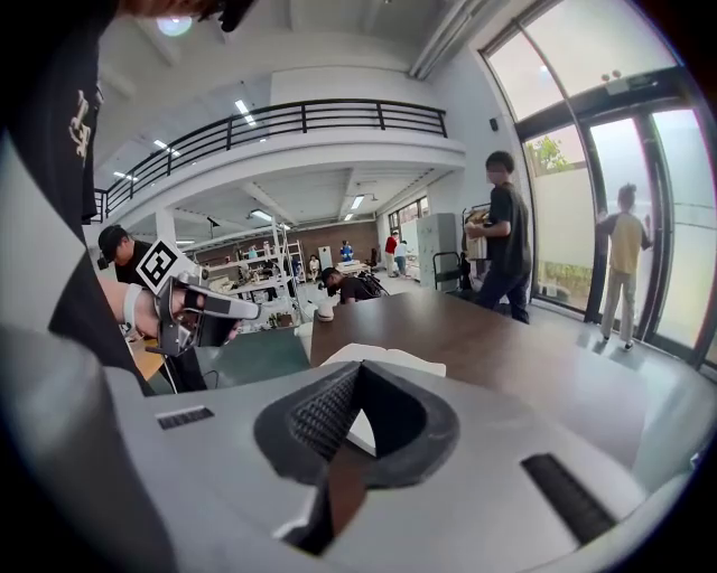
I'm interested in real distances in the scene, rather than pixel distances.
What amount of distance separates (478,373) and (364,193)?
507.9 centimetres

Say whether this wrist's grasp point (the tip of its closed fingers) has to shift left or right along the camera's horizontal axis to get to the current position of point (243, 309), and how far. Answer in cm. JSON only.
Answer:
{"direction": "left", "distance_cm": 15.4}

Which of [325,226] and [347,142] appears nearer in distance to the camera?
[347,142]

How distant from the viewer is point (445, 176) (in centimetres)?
308.3

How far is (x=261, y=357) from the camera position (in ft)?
6.054

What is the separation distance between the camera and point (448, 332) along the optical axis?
22.78 inches

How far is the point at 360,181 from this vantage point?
3745mm

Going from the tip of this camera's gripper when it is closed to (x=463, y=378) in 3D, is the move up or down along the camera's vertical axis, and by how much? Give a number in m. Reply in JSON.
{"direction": "down", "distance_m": 0.202}

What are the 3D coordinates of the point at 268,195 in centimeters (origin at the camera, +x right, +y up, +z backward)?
(-221.1, 204.3, -349.9)

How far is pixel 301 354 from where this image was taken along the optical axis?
6.137 ft

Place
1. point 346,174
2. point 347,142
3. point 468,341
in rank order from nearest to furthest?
1. point 468,341
2. point 347,142
3. point 346,174

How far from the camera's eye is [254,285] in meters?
2.533

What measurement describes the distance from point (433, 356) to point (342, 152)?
108.05 inches

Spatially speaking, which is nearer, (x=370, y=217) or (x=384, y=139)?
(x=384, y=139)

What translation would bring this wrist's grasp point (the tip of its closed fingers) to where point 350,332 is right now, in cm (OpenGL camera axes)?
(-3.8, -16.8, -58.3)

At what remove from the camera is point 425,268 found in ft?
12.756

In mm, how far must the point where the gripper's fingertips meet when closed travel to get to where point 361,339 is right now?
550

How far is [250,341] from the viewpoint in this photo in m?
2.259

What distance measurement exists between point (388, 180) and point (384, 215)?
1509mm

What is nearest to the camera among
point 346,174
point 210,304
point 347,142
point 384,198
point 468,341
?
point 210,304

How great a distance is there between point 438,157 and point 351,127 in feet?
5.134

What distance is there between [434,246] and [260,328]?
380.3cm

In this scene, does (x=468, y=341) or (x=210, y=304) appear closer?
(x=210, y=304)

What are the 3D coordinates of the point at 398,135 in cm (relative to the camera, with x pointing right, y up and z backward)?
(58.2, 224.9, -211.8)

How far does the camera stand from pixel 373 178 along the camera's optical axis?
11.904 feet

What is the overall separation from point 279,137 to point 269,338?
10.688 feet

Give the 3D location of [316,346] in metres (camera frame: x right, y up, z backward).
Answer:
(-0.170, -0.254, -0.613)
